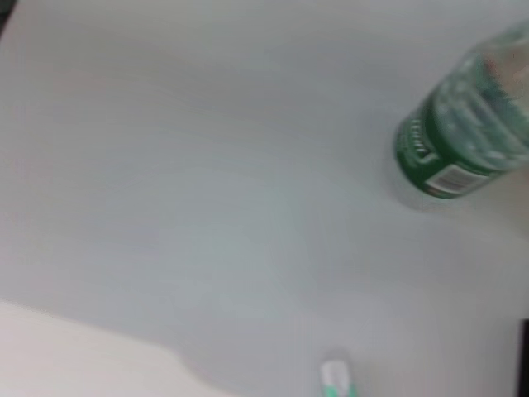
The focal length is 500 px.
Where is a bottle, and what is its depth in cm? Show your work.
Position in the image: (465, 136)
Edges: (452, 72), (503, 173)
Size in pixels = sqrt((503 - 452)^2 + (173 - 72)^2) = 113 px
Actual size ≈ 5.7 cm
Distance from the camera = focal length * actual size / size in pixels = 500 * 5.7 / 113 = 25.2 cm
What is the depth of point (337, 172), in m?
0.325
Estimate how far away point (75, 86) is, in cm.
31.2
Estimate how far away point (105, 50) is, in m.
0.322
